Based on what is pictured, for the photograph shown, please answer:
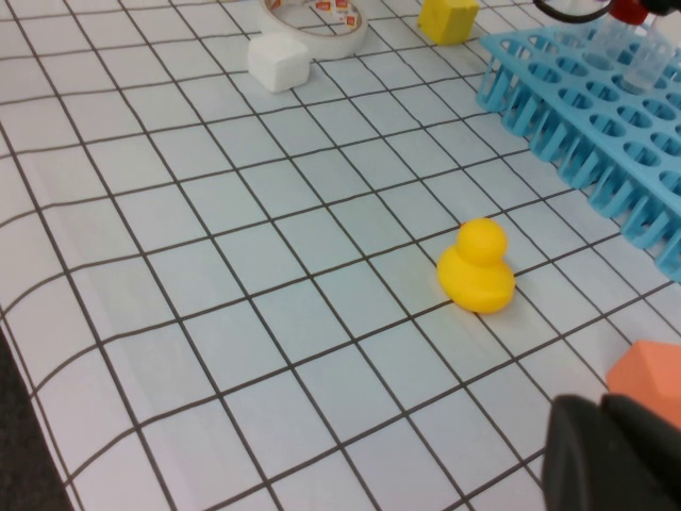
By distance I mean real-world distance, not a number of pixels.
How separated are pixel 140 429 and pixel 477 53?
18.09 inches

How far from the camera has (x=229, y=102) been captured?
46.8 centimetres

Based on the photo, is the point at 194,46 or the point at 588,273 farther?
the point at 194,46

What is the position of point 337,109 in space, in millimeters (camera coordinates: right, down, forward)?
(5, -118, 493)

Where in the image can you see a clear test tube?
(642, 59)

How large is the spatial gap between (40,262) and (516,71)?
0.354 m

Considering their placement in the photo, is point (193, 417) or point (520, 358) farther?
point (520, 358)

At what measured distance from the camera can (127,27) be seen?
0.498 metres

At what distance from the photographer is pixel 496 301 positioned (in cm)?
37.7

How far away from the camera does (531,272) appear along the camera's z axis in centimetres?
42.3

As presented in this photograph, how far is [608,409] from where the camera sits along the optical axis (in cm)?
10.5

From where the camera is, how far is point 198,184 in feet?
1.335

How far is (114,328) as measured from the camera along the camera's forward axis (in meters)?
0.327

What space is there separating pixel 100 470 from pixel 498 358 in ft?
0.714

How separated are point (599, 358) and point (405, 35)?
345 millimetres

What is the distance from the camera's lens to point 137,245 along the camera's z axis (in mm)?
365

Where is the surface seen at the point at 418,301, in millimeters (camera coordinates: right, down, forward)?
(52, 23, 384)

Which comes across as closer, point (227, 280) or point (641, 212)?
point (227, 280)
